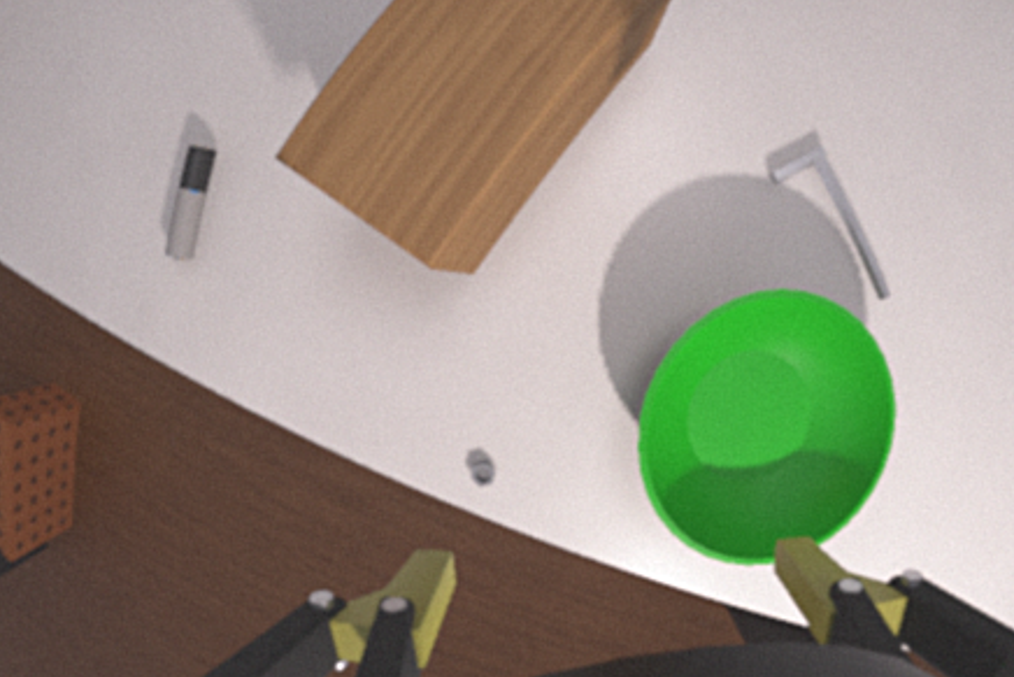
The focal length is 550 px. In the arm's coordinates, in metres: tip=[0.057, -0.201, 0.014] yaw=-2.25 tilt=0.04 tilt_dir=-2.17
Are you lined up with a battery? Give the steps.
Battery: pixel (189, 203)
Spot straight below the gripper: (585, 439)
Gap right in the picture ≈ -0.168 m
Gap up in the picture ≈ 0.108 m
Picture right, in the arm's axes = (cos(yaw), sin(yaw)) = (cos(-2.25), sin(-2.25)) = (-0.628, -0.778)
Picture up, in the arm's axes = (-sin(yaw), cos(yaw)) = (0.778, -0.628)
Move = gap right × picture right + gap up × picture up = -0.168 × (-0.628, -0.778) + 0.108 × (0.778, -0.628) = (0.190, 0.063) m
Goal = tip + move = (0.057, -0.201) + (0.190, 0.063) = (0.247, -0.138) m
Distance to move = √(0.190² + 0.063²) = 0.200 m
Lined up (within 0.02 m)? 0.200 ≥ 0.02, so no
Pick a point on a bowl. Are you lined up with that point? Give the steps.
Bowl: pixel (766, 426)
Spot straight below the gripper: (585, 439)
Gap right in the picture ≈ 0.078 m
Gap up in the picture ≈ 0.004 m
Picture right, in the arm's axes = (cos(yaw), sin(yaw)) = (cos(-2.25), sin(-2.25)) = (-0.628, -0.778)
Picture up, in the arm's axes = (-sin(yaw), cos(yaw)) = (0.778, -0.628)
Move = gap right × picture right + gap up × picture up = 0.078 × (-0.628, -0.778) + 0.004 × (0.778, -0.628) = (-0.046, -0.063) m
Goal = tip + move = (0.057, -0.201) + (-0.046, -0.063) = (0.011, -0.264) m
Distance to move = √((-0.046)² + (-0.063)²) = 0.078 m
Lined up (within 0.02 m)? 0.078 ≥ 0.02, so no
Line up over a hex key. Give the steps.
Hex key: pixel (840, 203)
Spot straight below the gripper: (585, 439)
Gap right in the picture ≈ 0.112 m
Gap up in the picture ≈ 0.100 m
Picture right, in the arm's axes = (cos(yaw), sin(yaw)) = (cos(-2.25), sin(-2.25)) = (-0.628, -0.778)
Picture up, in the arm's axes = (-sin(yaw), cos(yaw)) = (0.778, -0.628)
Move = gap right × picture right + gap up × picture up = 0.112 × (-0.628, -0.778) + 0.100 × (0.778, -0.628) = (0.007, -0.150) m
Goal = tip + move = (0.057, -0.201) + (0.007, -0.150) = (0.064, -0.351) m
Distance to move = √(0.007² + (-0.150)²) = 0.150 m
Lined up before moving (within 0.02 m)? 0.150 ≥ 0.02, so no
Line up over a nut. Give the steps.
Nut: pixel (480, 480)
Spot straight below the gripper: (585, 439)
Gap right in the picture ≈ -0.044 m
Gap up in the picture ≈ -0.015 m
Picture right, in the arm's axes = (cos(yaw), sin(yaw)) = (cos(-2.25), sin(-2.25)) = (-0.628, -0.778)
Picture up, in the arm's axes = (-sin(yaw), cos(yaw)) = (0.778, -0.628)
Move = gap right × picture right + gap up × picture up = -0.044 × (-0.628, -0.778) + (-0.015) × (0.778, -0.628) = (0.016, 0.044) m
Goal = tip + move = (0.057, -0.201) + (0.016, 0.044) = (0.073, -0.157) m
Distance to move = √(0.016² + 0.044²) = 0.047 m
Lined up before moving (within 0.02 m)? 0.047 ≥ 0.02, so no
